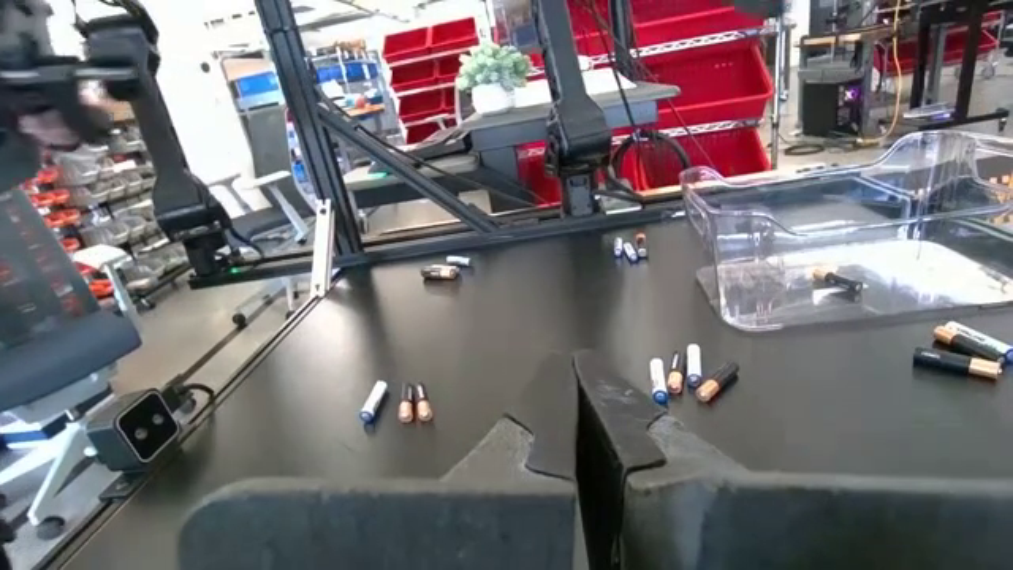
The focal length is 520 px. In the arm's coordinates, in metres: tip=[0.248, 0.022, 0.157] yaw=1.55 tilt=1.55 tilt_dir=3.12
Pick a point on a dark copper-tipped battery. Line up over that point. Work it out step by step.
Dark copper-tipped battery: at (722, 379)
Spot straight below the gripper: below the picture
Error right in the picture ~ 0.109 m
Error up in the picture ~ 0.215 m
Picture right, in the arm's axes = (cos(yaw), sin(yaw)) = (cos(1.55), sin(1.55)) = (0.021, 1.000)
Picture up, in the arm's axes = (-sin(yaw), cos(yaw)) = (-1.000, 0.021)
Move = error right * picture right + error up * picture up = 0.109 * (0.021, 1.000) + 0.215 * (-1.000, 0.021) = (-0.213, 0.114) m
New position = tip + move = (0.248, 0.022) + (-0.213, 0.114) = (0.035, 0.136) m
Length of the move = sqrt((-0.213)**2 + 0.114**2) = 0.242 m
Lined up to begin with (within 0.02 m)? 0.242 >= 0.02, so no
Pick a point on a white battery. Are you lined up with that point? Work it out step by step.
White battery: at (368, 414)
Spot straight below the gripper: below the picture
Error right in the picture ~ -0.154 m
Error up in the picture ~ 0.239 m
Picture right, in the arm's axes = (cos(yaw), sin(yaw)) = (cos(1.55), sin(1.55)) = (0.021, 1.000)
Picture up, in the arm's axes = (-sin(yaw), cos(yaw)) = (-1.000, 0.021)
Move = error right * picture right + error up * picture up = -0.154 * (0.021, 1.000) + 0.239 * (-1.000, 0.021) = (-0.242, -0.149) m
New position = tip + move = (0.248, 0.022) + (-0.242, -0.149) = (0.006, -0.127) m
Length of the move = sqrt((-0.242)**2 + (-0.149)**2) = 0.284 m
Lined up (within 0.02 m)? 0.284 >= 0.02, so no
